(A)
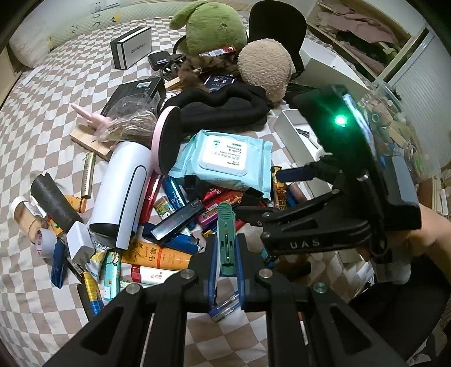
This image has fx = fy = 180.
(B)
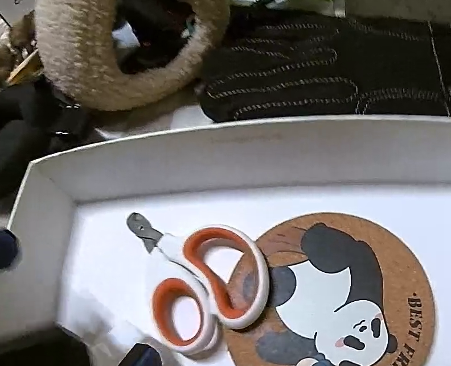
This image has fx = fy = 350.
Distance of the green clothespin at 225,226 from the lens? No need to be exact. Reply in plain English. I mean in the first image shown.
Maybe 12 cm.

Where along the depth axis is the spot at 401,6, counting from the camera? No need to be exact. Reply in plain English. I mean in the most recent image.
It's 27 cm away.

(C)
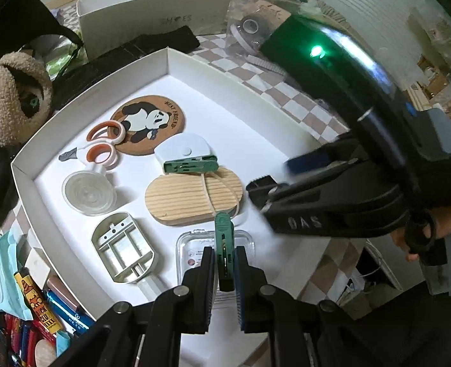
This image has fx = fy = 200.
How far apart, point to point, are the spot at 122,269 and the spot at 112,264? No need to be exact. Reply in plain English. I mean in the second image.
My estimate is 1 cm.

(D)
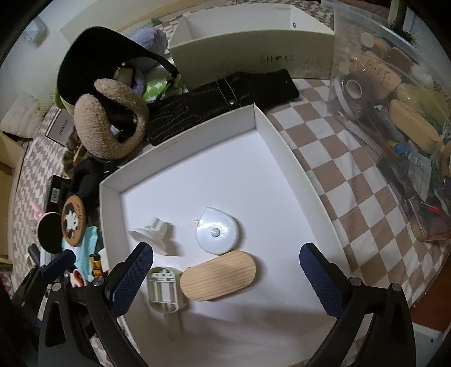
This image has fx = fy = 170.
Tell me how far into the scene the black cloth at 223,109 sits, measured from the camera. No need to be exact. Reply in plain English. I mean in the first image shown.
That's 30 cm.

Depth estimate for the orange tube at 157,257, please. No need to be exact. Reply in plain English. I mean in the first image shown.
The camera is 20 cm from the orange tube at 157,257.

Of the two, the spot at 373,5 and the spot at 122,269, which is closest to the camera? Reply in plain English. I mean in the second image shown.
The spot at 122,269, by the look of it.

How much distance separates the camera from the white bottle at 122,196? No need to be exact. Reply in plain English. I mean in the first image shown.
I'd estimate 18 cm.

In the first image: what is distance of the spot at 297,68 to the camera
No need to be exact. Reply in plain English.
The depth is 40 cm.

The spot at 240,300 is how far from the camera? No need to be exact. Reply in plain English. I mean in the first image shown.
The spot at 240,300 sits about 7 cm away.

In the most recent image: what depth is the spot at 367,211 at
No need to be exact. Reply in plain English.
It's roughly 18 cm from the lens.

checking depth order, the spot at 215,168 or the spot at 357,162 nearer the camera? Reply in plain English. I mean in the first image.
Should be the spot at 357,162.

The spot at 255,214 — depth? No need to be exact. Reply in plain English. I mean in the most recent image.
Estimated at 22 cm.

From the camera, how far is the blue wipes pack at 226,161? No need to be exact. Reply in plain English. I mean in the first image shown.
Looks like 25 cm.

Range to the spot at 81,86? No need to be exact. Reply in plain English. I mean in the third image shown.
Close to 21 cm.

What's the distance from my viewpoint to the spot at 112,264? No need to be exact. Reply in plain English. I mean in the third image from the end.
That's 21 cm.

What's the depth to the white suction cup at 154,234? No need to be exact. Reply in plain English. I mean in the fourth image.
It's 19 cm away.

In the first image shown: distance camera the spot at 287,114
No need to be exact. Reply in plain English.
It's about 32 cm away.

